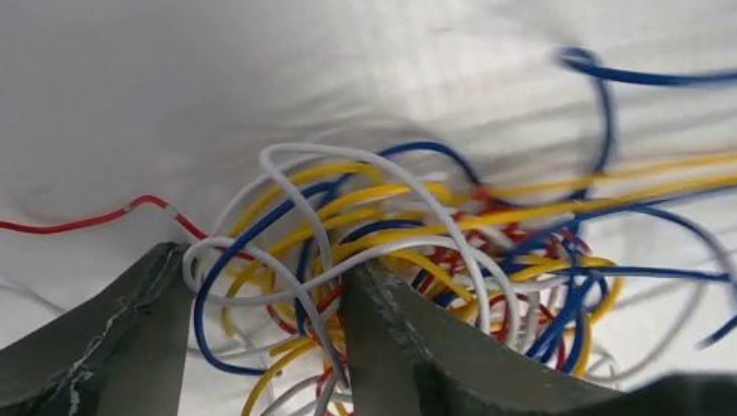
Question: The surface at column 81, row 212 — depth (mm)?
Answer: 139 millimeters

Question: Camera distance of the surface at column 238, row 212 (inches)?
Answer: 5.7 inches

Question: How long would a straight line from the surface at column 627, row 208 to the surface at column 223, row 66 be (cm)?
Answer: 10.0 centimeters

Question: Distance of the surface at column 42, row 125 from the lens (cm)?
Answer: 12.7 centimeters

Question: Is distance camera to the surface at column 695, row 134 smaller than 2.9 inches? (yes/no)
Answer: no

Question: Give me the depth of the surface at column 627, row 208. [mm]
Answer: 161 millimeters

